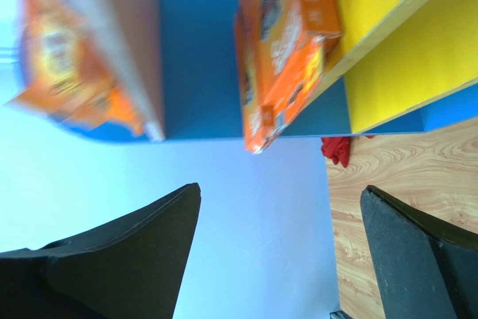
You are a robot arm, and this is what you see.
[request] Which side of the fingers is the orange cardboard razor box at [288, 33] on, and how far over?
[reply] 6 mm right
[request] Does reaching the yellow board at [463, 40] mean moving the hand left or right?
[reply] Right
